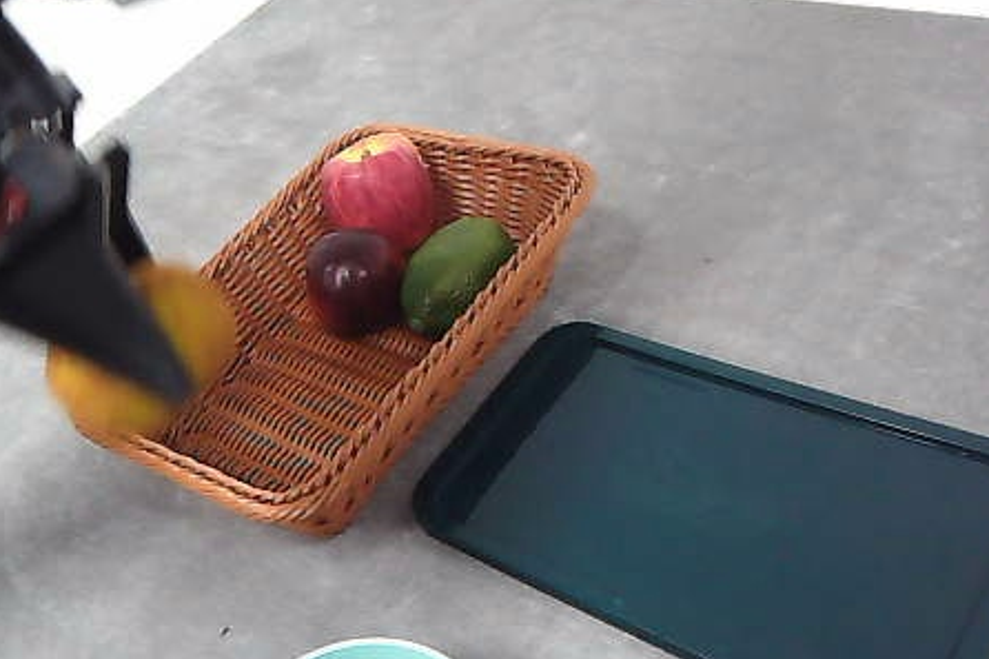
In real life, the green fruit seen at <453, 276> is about 7.6 cm long.
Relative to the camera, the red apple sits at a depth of 59.6 cm.
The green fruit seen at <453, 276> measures 4.6 cm across.
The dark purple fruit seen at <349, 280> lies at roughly 56.7 cm from the camera.
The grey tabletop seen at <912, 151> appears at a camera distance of 60.6 cm.
